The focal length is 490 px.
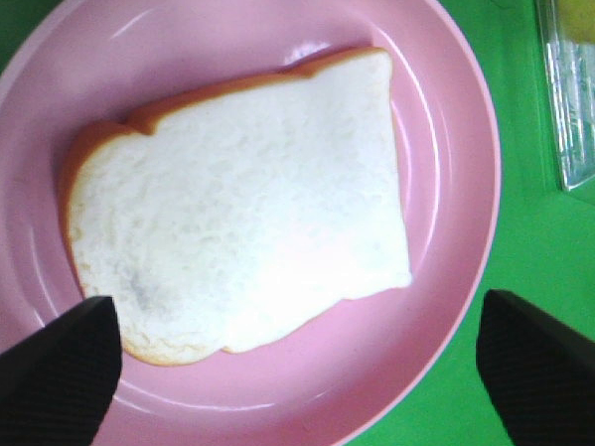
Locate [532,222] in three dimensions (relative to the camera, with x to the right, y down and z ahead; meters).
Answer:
(0.141, -0.001, 0.295)

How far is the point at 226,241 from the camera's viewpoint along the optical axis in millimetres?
176

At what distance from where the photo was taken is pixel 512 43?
0.824 ft

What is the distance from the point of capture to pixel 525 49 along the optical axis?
25.6 centimetres

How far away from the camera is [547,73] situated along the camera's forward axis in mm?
264

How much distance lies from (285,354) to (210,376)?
3.7 cm

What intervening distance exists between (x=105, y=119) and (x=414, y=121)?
0.131 m

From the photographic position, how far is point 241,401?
22.0cm

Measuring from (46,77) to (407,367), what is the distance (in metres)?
0.192

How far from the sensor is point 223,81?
18.3 centimetres

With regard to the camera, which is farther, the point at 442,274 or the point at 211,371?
the point at 442,274

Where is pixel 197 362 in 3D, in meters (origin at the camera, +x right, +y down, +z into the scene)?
(-0.042, 0.058, 0.211)

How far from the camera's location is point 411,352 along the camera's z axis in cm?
24.0

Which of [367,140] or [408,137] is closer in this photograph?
[367,140]

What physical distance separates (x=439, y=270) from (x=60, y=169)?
174 mm

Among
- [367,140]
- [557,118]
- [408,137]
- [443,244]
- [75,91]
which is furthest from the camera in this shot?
[557,118]

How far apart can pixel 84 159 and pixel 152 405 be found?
103 millimetres

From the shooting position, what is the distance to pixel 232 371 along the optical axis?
0.220 metres

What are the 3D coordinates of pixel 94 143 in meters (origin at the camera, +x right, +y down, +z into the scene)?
(-0.064, -0.025, 0.156)

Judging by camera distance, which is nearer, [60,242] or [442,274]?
[60,242]

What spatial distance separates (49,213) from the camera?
16.9 centimetres

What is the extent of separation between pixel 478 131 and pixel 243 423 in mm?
166

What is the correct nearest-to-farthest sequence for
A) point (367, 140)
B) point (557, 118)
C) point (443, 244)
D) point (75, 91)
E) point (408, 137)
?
point (75, 91), point (367, 140), point (408, 137), point (443, 244), point (557, 118)
